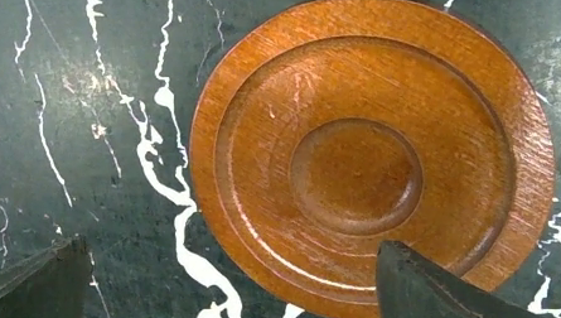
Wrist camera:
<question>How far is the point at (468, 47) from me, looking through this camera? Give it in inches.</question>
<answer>Looks like 5.7 inches.</answer>
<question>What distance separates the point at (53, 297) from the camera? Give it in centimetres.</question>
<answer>Depth: 11.8 centimetres.</answer>
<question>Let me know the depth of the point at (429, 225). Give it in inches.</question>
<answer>It's 6.7 inches away.</answer>
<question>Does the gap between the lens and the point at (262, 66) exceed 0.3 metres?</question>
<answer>No</answer>
